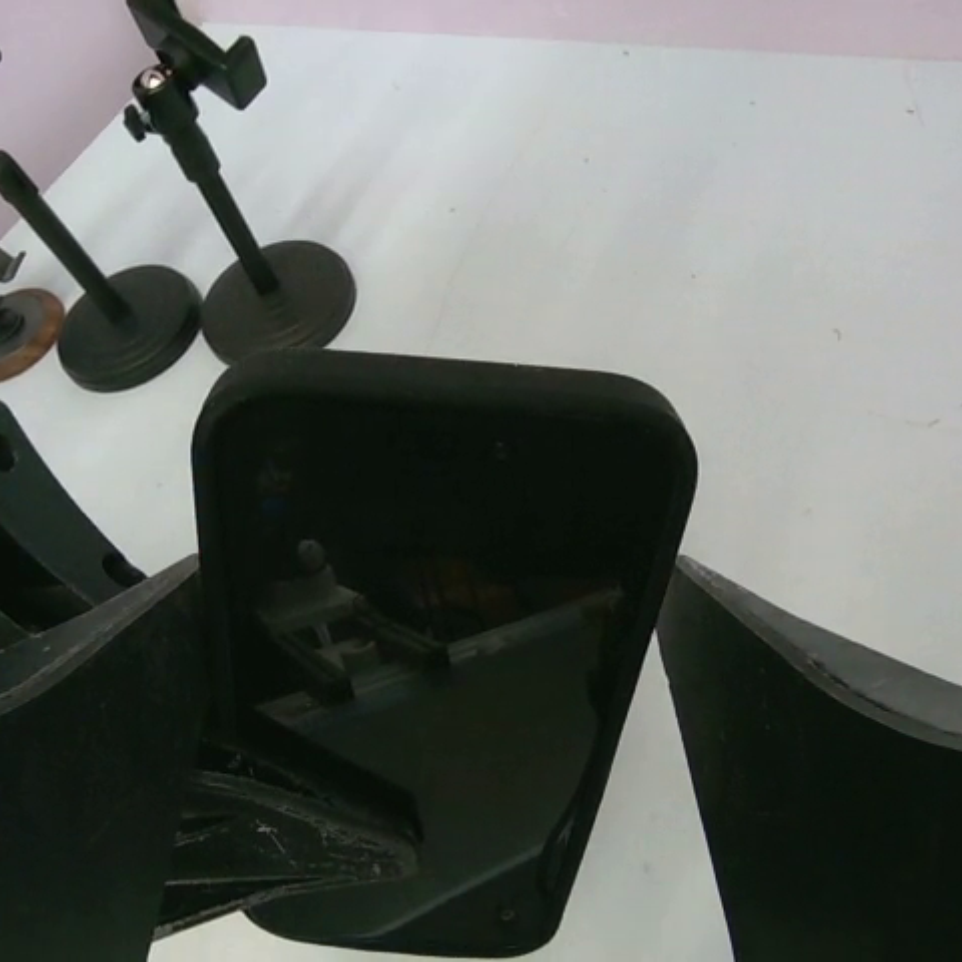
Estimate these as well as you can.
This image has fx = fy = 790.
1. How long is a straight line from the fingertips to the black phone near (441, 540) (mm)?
26 millimeters
